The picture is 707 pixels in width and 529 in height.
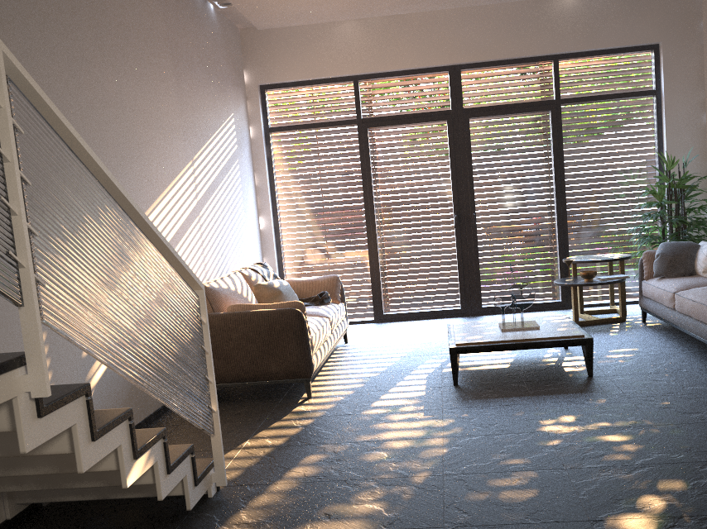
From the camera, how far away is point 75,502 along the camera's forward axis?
3.73m

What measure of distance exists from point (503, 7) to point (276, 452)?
19.8ft

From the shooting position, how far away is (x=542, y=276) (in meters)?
8.60

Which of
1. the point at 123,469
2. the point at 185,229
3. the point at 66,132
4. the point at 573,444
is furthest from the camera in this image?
the point at 185,229

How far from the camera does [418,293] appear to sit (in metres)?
8.79

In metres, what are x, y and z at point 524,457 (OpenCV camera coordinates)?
(0.89, 1.01, 3.76)

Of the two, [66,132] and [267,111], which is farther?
[267,111]

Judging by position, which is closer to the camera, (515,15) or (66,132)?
(66,132)

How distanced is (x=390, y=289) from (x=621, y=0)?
4.13 metres

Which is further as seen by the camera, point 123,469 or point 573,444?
point 573,444

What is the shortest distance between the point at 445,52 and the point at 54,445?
6.92 metres

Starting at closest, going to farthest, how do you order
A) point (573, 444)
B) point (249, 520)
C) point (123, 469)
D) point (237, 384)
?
point (123, 469) < point (249, 520) < point (573, 444) < point (237, 384)

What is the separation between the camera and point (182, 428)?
4.94m

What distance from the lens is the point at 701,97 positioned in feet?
26.5

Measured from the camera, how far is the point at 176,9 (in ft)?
21.4

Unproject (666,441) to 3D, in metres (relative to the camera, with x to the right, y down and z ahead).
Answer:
(1.66, 0.94, 3.78)

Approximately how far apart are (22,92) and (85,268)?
58 cm

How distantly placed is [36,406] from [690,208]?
711 centimetres

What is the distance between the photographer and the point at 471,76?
8.51 metres

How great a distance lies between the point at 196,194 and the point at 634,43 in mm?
5084

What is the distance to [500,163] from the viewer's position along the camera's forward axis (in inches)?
337

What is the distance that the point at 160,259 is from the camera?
3.10m

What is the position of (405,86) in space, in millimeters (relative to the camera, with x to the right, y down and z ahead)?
(604, -2069, 8609)
